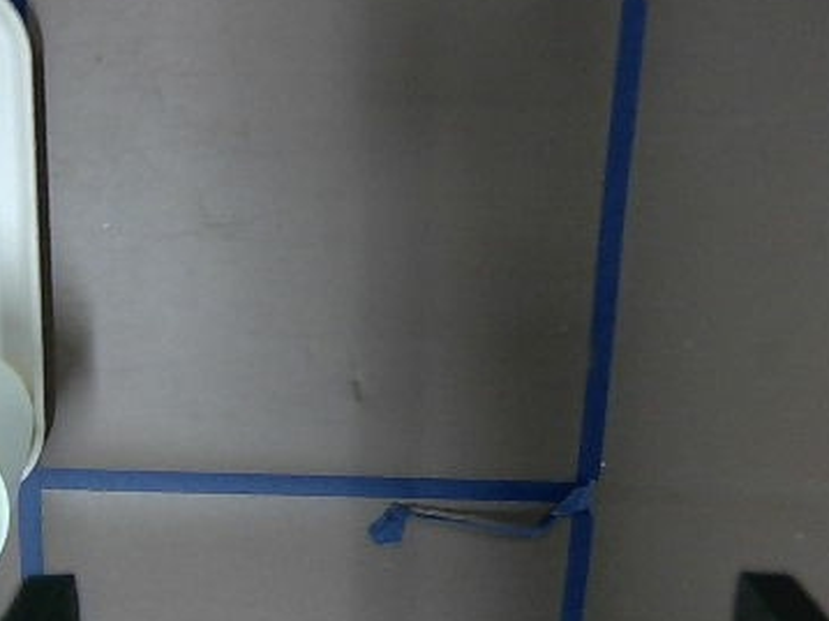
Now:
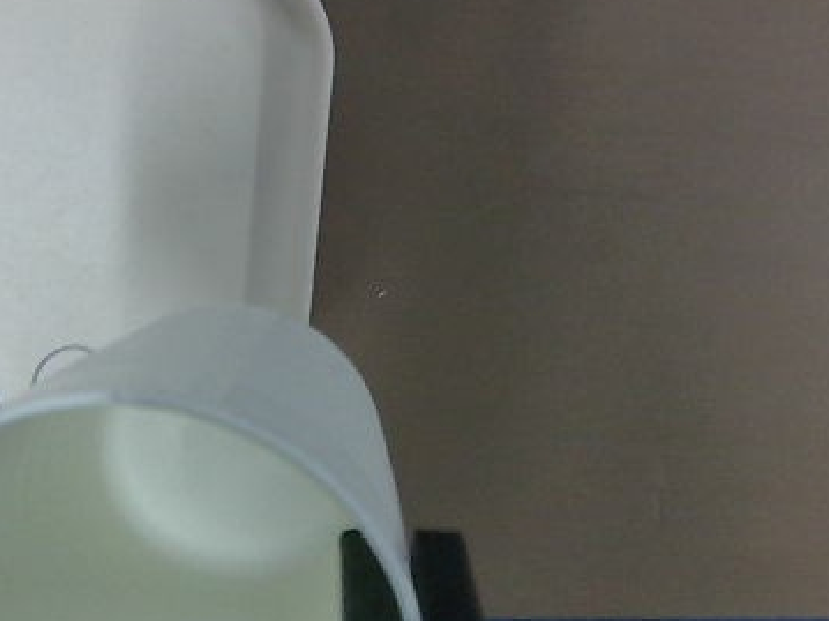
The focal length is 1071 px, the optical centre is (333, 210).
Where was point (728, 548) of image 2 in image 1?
[413, 423]
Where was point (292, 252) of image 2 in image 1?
[27, 198]
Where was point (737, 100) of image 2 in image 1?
[381, 65]
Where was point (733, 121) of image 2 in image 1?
[378, 82]
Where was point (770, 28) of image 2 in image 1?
[402, 5]
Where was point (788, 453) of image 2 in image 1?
[457, 348]
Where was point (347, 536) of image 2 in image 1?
on the gripper
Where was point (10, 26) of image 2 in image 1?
out of view
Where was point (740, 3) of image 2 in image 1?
out of view
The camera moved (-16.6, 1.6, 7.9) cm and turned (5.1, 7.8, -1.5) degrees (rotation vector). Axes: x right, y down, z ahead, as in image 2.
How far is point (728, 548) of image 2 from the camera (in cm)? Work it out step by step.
In image 1: (413, 423)
Lens distortion: small
With the camera's turn undone = (413, 423) rotated by (-5.1, -7.8, 1.5) degrees = (260, 524)
Disparity in x = 260 - 728 = -468 px
Pixels from centre = 260 - 333 = -73 px
Depth = (focal length * move right - pixels from centre * move ahead) / disparity = (1071 * (-16.6) - (-73) * 7.9) / (-468) = (-17778.6 - (-576.7)) / (-468) = -17201.9 / (-468) = 36.8 cm
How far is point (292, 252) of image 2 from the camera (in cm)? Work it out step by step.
In image 1: (27, 198)
Lens distortion: small
With the camera's turn undone = (27, 198) rotated by (-5.1, -7.8, 1.5) degrees = (-140, 285)
Disparity in x = -140 - 292 = -432 px
Pixels from centre = -140 - 333 = -473 px
Depth = (focal length * move right - pixels from centre * move ahead) / disparity = (1071 * (-16.6) - (-473) * 7.9) / (-432) = (-17778.6 - (-3736.7)) / (-432) = -14041.9 / (-432) = 32.5 cm
